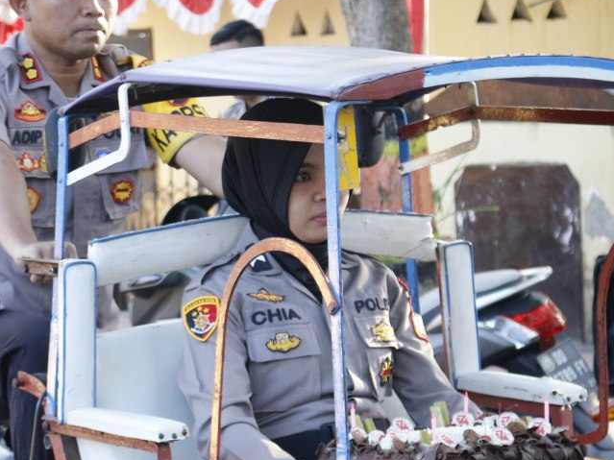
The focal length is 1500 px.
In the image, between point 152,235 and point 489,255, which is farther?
point 489,255

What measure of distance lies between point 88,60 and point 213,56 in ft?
3.18

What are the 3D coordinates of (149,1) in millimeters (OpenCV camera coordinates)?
(-1485, -2156, 14058)

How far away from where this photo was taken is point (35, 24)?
3890 mm

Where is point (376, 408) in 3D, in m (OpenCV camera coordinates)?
(0.15, 0.39, 3.32)

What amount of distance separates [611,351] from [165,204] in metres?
7.16

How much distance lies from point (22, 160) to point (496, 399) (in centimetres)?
135

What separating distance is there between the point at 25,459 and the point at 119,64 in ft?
3.80

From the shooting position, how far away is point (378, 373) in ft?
11.1

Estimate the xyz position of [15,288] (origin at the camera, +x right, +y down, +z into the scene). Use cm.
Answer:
(-75, 15, 383)

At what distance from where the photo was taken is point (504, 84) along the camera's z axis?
32.0 feet

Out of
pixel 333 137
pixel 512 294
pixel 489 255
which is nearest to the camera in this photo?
pixel 333 137

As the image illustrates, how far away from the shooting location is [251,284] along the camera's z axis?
3292mm

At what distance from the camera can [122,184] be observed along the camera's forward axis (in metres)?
4.00

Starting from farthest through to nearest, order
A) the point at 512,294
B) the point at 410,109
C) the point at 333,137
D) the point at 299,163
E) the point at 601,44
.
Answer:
the point at 601,44
the point at 410,109
the point at 512,294
the point at 299,163
the point at 333,137

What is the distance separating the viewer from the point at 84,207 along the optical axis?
3971 millimetres

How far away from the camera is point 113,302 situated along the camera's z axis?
13.7 feet

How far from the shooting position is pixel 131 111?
10.5 feet

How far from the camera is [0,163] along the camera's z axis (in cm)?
364

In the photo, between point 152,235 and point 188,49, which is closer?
point 152,235

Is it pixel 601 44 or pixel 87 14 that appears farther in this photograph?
pixel 601 44

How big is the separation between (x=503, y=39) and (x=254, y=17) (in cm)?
206

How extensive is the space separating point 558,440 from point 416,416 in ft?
2.03
